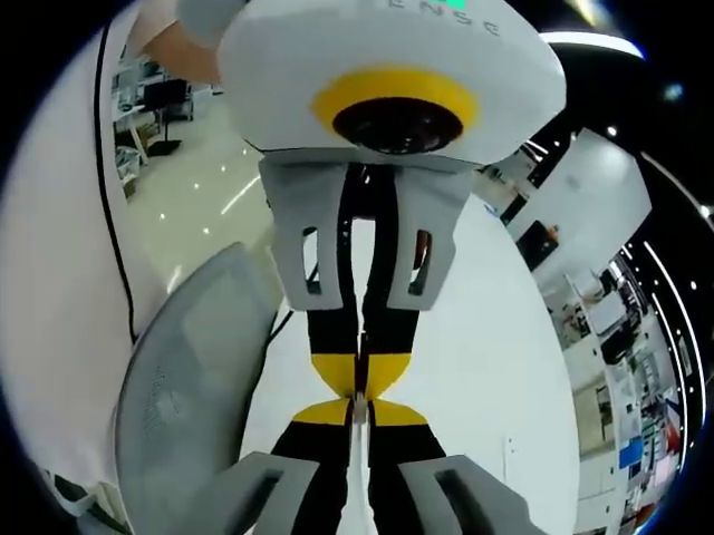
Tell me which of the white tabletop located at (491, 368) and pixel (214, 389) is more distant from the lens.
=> That's the white tabletop located at (491, 368).
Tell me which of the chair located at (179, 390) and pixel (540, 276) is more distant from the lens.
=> That's pixel (540, 276).
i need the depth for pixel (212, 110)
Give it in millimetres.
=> 2902 millimetres from the camera.
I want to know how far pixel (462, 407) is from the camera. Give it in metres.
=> I'd estimate 0.435 metres.
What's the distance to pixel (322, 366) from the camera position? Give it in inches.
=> The camera is 4.0 inches from pixel (322, 366).
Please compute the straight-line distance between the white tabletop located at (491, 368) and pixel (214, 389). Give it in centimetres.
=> About 63.2 centimetres, straight-line.
